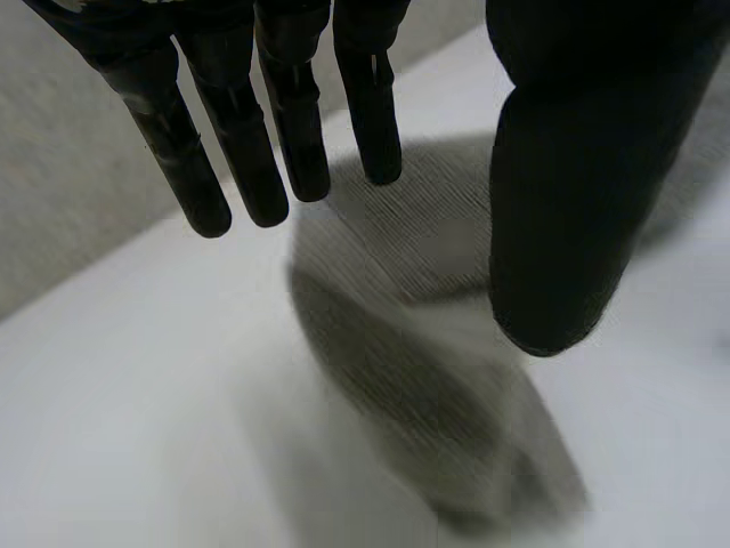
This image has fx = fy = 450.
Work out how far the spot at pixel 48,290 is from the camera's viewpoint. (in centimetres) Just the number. 63.5
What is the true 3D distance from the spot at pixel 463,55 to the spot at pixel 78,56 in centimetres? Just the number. 58.2
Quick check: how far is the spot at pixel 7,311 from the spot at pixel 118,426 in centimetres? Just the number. 43.2
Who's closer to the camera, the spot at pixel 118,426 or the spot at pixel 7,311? spot at pixel 118,426
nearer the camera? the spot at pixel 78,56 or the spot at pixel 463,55 spot at pixel 78,56
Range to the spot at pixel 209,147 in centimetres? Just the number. 68.2
